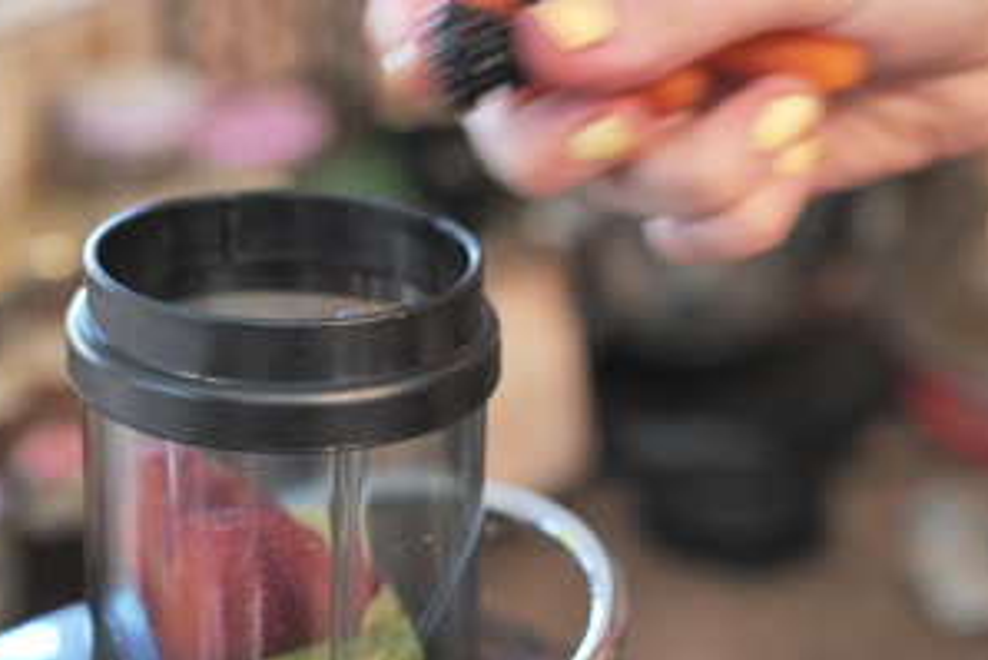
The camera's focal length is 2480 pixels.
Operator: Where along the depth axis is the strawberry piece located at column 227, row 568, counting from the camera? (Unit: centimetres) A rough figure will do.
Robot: 49 centimetres.
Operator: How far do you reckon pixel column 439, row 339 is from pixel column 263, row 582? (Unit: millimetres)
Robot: Straight line: 62 millimetres.
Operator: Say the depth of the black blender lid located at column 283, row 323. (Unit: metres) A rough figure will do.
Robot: Around 0.46 metres.
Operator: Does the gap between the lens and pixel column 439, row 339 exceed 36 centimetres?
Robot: yes
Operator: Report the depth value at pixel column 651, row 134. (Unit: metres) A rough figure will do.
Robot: Roughly 0.53 metres from the viewpoint.
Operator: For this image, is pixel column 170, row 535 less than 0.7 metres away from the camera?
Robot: yes
